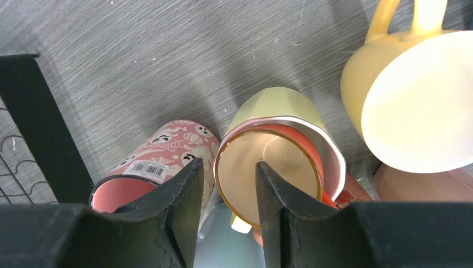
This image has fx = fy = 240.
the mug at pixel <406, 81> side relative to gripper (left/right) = right
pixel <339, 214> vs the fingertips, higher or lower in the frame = lower
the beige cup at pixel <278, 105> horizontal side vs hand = right
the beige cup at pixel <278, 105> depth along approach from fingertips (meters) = 0.03
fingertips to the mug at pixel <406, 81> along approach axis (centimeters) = 3
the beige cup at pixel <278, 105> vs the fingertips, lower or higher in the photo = higher
